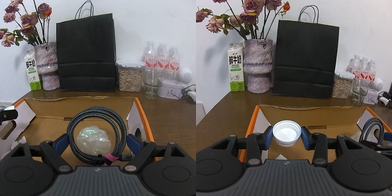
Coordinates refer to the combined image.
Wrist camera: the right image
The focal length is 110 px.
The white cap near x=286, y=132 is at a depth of 13.4 cm.
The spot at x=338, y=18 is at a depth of 45.5 cm.
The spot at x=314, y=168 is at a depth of 5.3 cm.
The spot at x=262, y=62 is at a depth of 44.1 cm.
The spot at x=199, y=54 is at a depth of 50.0 cm.
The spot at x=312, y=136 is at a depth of 11.1 cm.
